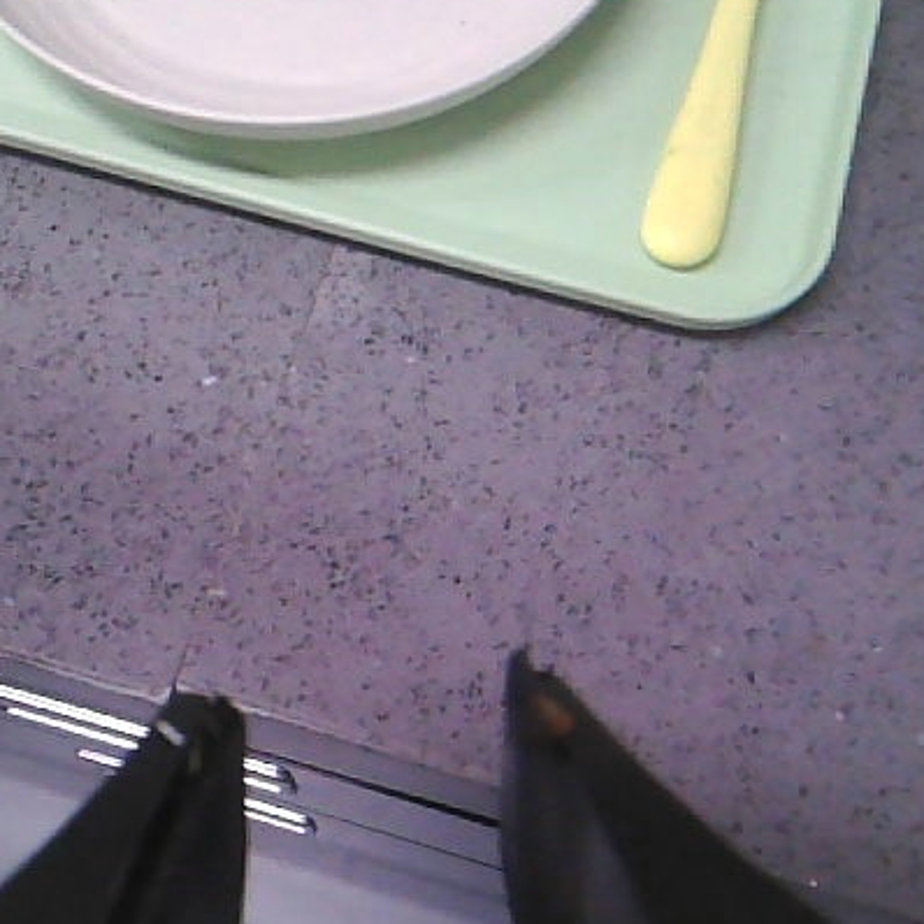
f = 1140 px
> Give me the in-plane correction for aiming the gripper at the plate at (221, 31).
The offset is 43 millimetres to the left and 70 millimetres up.
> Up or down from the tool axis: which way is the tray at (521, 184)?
For pointing at the tray at (521, 184), the required vertical shift in the tool frame is up.
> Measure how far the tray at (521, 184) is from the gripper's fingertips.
Looks like 247 millimetres.
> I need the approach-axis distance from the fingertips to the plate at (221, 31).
About 280 millimetres.
